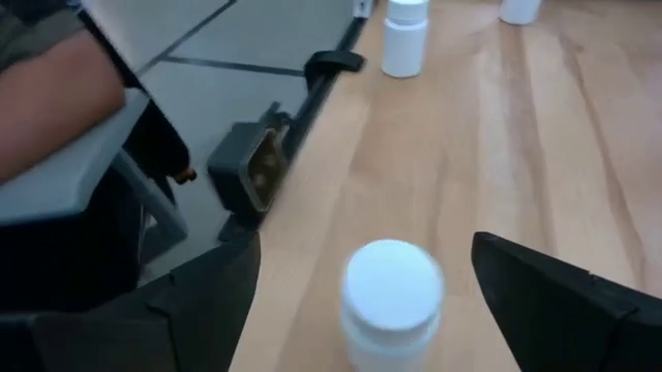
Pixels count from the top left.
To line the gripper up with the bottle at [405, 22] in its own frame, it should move 2.2in to the right and 3.6in up.
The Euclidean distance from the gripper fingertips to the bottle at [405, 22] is 10.1in.
